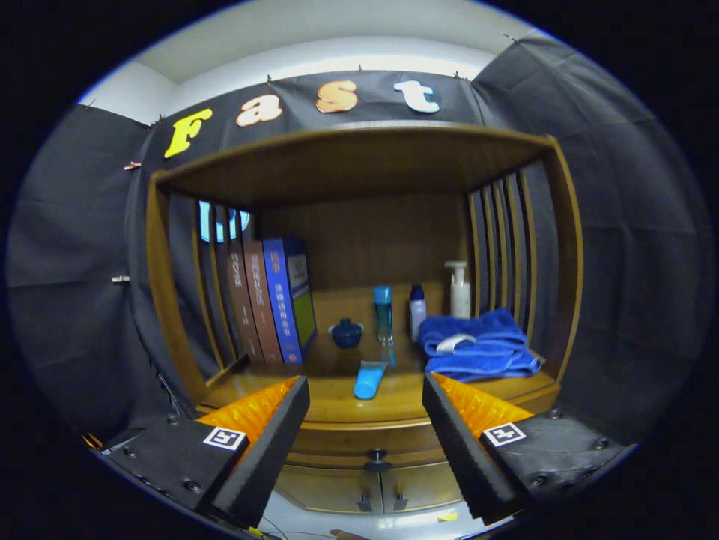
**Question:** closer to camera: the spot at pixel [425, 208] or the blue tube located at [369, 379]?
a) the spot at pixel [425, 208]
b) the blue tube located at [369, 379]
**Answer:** b

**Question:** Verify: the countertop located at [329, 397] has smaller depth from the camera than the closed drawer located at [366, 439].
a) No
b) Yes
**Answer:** a

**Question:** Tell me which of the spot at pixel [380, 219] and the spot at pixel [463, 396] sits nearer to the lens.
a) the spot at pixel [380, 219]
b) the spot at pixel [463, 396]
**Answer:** b

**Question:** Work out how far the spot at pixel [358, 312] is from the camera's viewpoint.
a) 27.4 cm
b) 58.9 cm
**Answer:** b

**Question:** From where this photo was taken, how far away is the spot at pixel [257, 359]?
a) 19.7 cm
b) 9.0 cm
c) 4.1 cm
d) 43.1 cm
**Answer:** d

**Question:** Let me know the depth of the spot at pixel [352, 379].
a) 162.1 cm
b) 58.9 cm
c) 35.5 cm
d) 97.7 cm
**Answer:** c

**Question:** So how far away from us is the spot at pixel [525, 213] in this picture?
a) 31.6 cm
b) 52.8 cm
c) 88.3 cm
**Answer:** a

